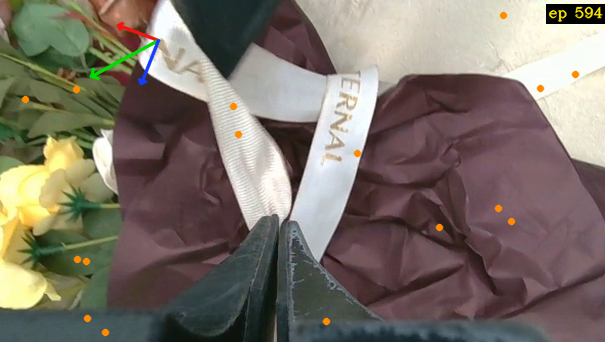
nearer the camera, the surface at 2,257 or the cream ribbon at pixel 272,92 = the cream ribbon at pixel 272,92
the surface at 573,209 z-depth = 20.9 centimeters
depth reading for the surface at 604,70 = 29.5 centimeters
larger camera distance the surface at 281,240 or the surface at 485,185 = the surface at 485,185
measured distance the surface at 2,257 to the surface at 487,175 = 25.1 centimeters
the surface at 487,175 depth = 22.5 centimeters
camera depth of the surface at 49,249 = 24.5 centimeters
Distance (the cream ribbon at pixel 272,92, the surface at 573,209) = 15.2 centimeters
